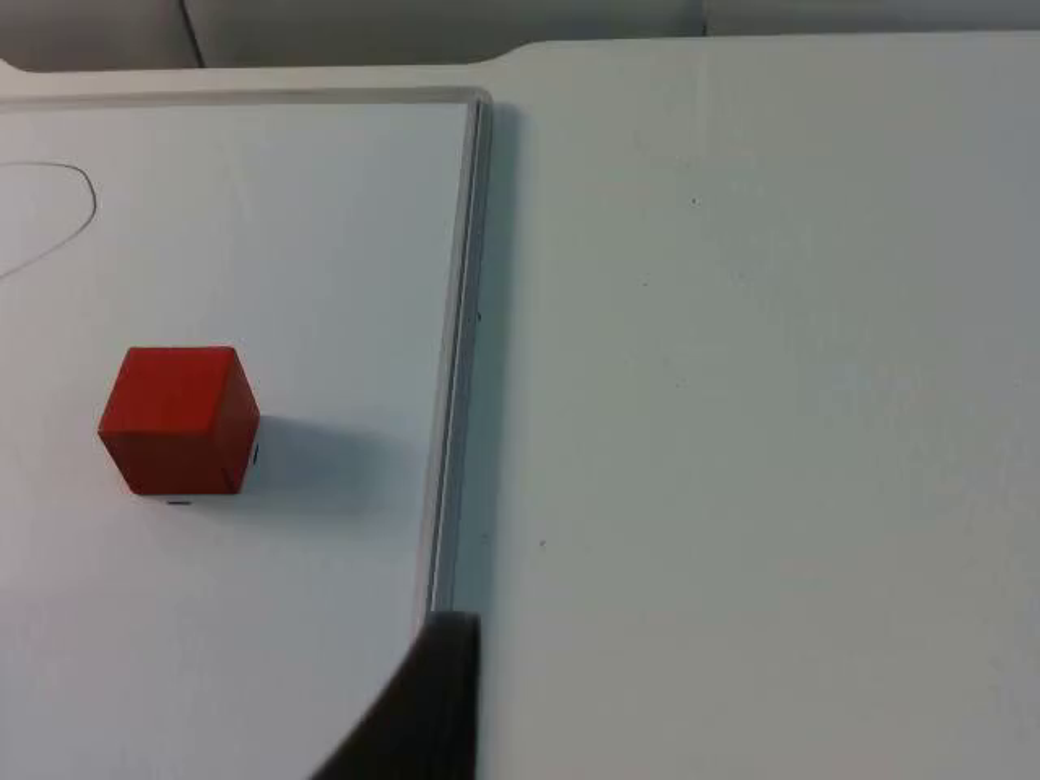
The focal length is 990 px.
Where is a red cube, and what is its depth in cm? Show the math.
Location: (176, 420)
Edge pixels: (99, 420), (259, 420)
Span in the image = 259 − 99 = 160 px
Real span ≈ 7.4 cm
Distance from the camera = focal length × real span ÷ span in the image = 990 × 7.4 ÷ 160 = 45.8 cm
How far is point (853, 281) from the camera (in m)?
0.548
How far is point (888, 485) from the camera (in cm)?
45.8
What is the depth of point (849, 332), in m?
0.523
